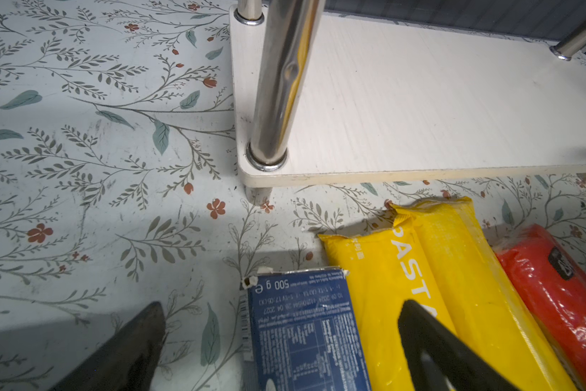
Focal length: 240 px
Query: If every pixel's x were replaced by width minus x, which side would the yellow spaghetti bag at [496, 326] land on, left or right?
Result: Left.
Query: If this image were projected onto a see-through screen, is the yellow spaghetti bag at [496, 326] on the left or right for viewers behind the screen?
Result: Left.
